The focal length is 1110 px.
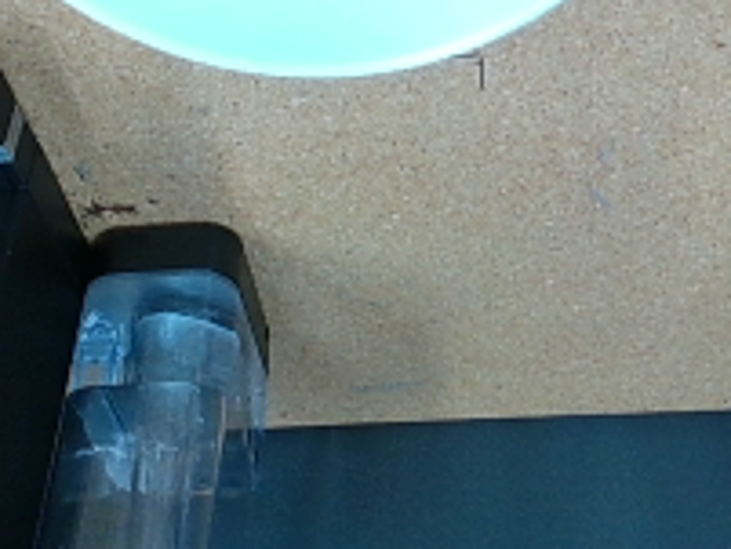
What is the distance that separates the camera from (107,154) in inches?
20.12

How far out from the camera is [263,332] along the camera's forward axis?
609 mm

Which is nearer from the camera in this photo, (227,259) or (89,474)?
(89,474)

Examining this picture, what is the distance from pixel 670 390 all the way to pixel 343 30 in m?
0.592

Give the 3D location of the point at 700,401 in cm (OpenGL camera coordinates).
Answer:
(20.1, -7.6, -68.5)

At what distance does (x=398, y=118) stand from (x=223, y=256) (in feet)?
0.381

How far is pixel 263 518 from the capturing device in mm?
692

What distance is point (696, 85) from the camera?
47.6 centimetres

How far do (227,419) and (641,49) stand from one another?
252 millimetres

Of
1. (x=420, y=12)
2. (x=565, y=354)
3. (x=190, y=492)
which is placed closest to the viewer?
(x=420, y=12)

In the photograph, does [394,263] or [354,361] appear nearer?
[394,263]

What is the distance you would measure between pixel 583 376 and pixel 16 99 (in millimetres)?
362

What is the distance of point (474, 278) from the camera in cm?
58.7

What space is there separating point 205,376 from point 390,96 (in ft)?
0.513

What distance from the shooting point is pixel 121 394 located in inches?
20.01

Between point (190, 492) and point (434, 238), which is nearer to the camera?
point (190, 492)

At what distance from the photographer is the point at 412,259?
1.888 ft

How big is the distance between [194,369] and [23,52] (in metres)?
0.162

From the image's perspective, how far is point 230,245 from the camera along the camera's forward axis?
1.809ft

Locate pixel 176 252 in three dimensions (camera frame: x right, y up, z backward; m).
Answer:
(-0.093, 0.011, -0.541)

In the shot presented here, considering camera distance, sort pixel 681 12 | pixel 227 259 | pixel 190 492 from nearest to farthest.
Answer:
1. pixel 681 12
2. pixel 190 492
3. pixel 227 259

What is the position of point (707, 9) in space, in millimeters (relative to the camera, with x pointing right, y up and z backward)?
(134, 104, -442)

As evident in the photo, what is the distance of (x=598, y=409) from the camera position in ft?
2.281
